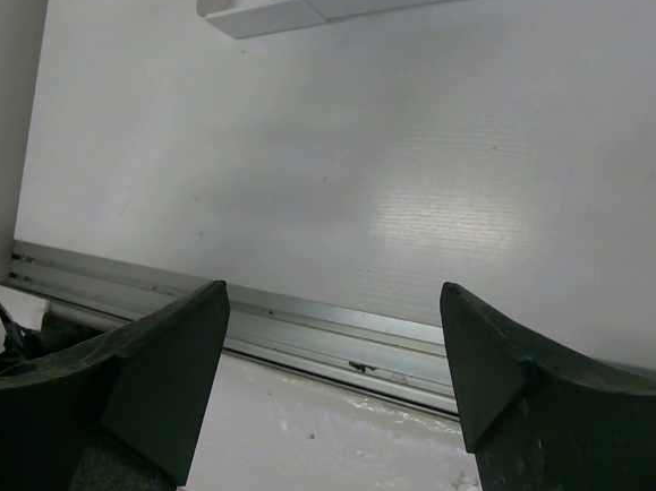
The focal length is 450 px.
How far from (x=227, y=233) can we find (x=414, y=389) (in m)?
0.24

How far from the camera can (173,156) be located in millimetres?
506

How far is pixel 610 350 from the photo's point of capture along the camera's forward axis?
27.1 cm

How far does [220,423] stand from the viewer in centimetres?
43.3

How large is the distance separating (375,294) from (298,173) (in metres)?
0.13

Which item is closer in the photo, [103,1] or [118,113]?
[118,113]

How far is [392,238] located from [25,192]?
0.61 metres

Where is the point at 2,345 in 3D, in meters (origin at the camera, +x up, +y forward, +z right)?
(-0.093, 0.426, -0.302)

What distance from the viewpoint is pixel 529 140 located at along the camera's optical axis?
304mm

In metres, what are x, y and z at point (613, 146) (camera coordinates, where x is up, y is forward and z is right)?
(0.064, 0.276, 0.185)

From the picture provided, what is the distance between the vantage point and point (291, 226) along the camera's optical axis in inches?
16.19

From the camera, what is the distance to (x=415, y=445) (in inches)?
12.97

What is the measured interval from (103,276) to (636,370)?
1.838ft

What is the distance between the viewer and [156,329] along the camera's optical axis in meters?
0.10

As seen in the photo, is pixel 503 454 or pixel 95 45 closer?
pixel 503 454

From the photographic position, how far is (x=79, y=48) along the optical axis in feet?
2.07

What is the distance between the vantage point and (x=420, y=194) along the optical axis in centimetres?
34.6

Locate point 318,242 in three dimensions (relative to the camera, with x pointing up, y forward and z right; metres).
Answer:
(0.003, 0.394, -0.008)

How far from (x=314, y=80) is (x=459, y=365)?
343 millimetres

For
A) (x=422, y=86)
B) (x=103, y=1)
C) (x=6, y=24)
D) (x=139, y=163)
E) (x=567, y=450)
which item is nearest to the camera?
(x=567, y=450)

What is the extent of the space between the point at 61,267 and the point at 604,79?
0.66m

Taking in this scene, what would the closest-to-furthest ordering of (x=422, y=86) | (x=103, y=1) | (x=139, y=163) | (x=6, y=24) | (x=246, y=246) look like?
(x=422, y=86) → (x=246, y=246) → (x=139, y=163) → (x=103, y=1) → (x=6, y=24)

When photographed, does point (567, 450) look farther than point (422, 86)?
No
